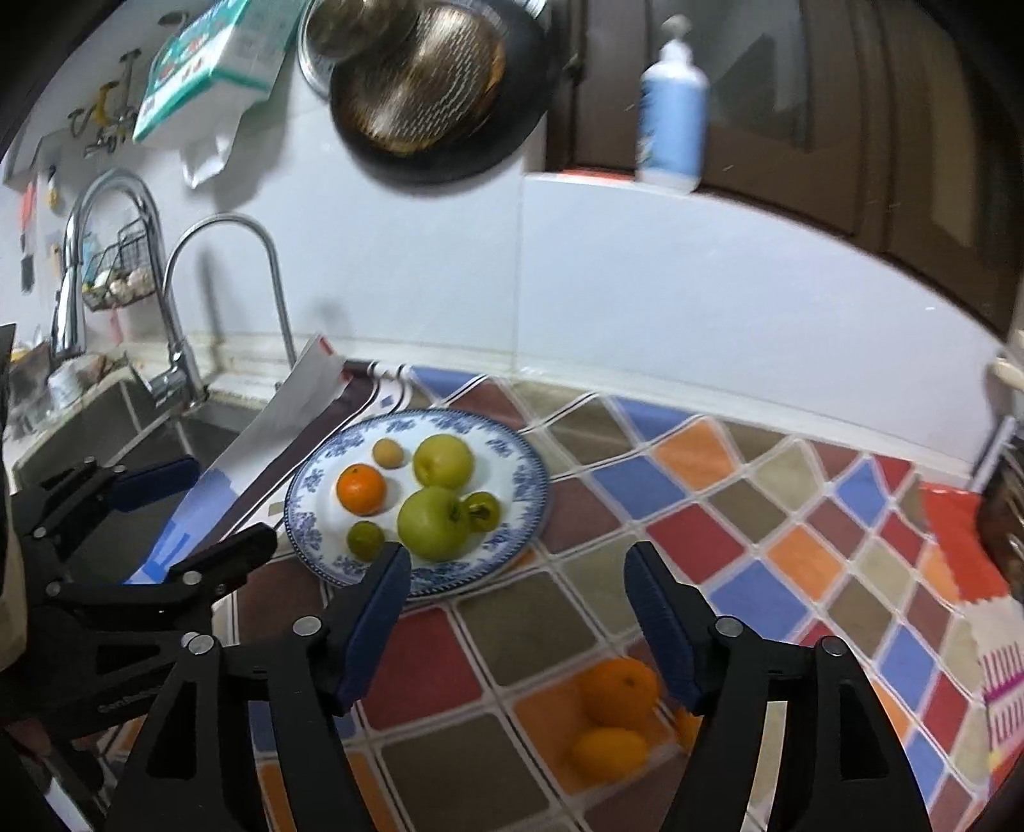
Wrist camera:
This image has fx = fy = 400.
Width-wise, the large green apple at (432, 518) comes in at 5 centimeters.
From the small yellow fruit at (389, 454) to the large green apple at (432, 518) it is 11 centimeters.
